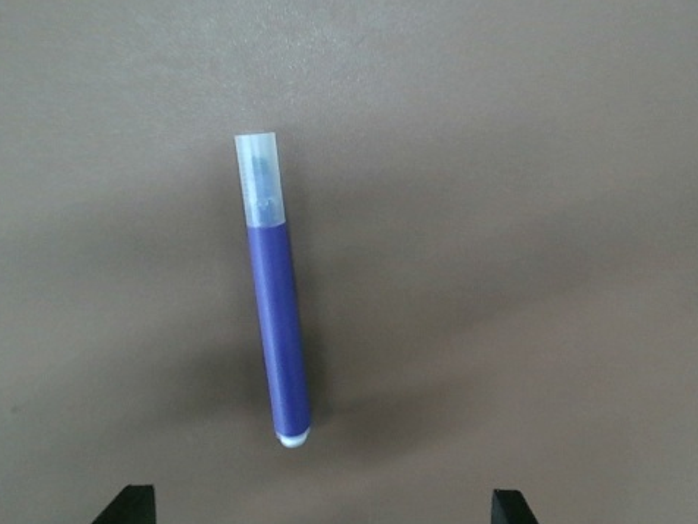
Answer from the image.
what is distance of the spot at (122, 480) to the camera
about 24.8 centimetres
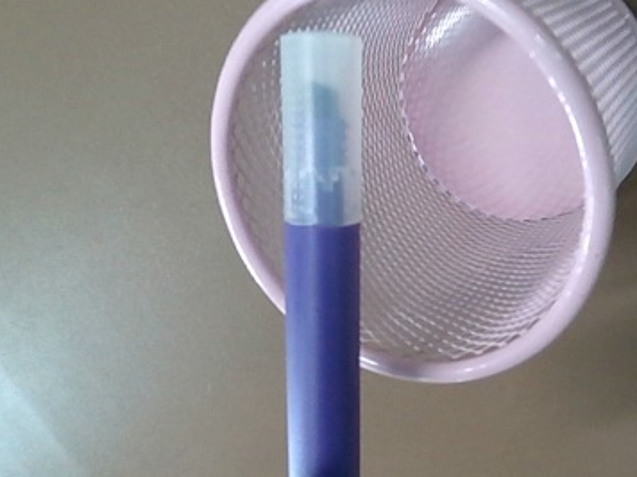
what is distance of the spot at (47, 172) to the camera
about 35.7 centimetres
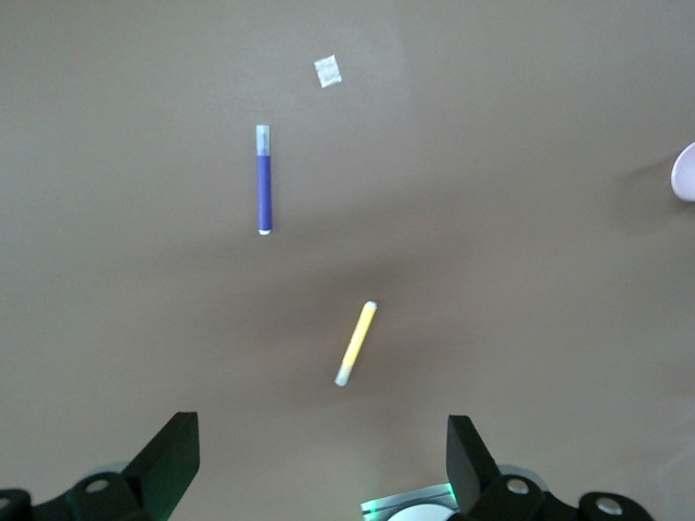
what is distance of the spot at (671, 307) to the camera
about 62.2 centimetres
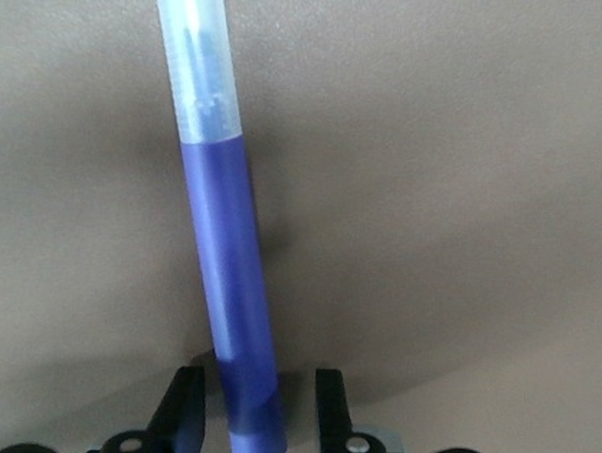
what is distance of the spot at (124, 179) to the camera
about 14.0 centimetres
